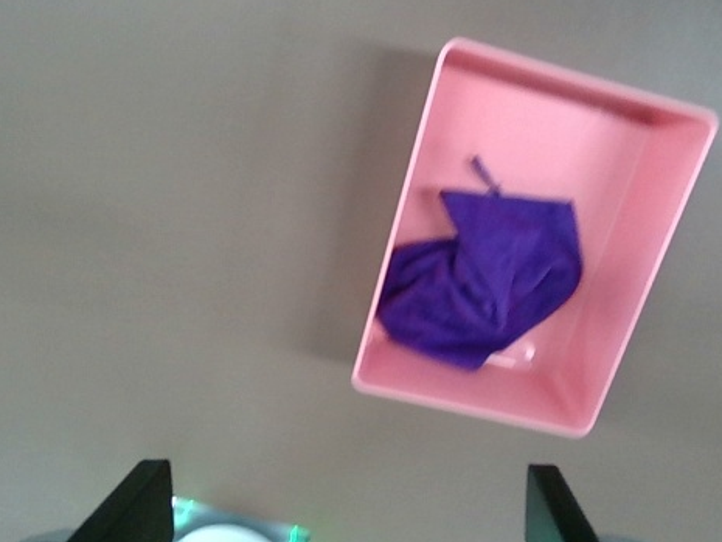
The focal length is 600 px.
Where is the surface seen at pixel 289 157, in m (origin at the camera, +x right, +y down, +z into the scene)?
(-0.070, -0.113, 0.598)

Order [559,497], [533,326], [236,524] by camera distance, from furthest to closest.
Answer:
[236,524], [533,326], [559,497]

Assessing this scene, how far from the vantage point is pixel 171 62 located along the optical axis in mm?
572

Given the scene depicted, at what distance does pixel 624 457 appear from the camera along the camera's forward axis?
703 mm

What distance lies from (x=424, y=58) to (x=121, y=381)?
1.573 ft

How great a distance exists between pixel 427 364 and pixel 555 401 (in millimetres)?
139

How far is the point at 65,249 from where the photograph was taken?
640 mm

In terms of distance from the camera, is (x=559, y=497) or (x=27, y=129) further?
(x=27, y=129)

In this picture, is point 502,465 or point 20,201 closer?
point 20,201

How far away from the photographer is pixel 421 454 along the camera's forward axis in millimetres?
711

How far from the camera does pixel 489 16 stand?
548 mm

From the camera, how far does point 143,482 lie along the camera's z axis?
0.139 metres

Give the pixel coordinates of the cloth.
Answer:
(488,277)

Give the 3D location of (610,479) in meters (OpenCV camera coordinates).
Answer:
(0.303, 0.252, 0.714)

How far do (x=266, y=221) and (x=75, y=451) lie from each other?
1.207ft

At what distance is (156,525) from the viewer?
0.144 meters

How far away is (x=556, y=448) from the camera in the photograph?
702 mm

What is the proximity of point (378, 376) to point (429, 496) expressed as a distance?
0.233 m
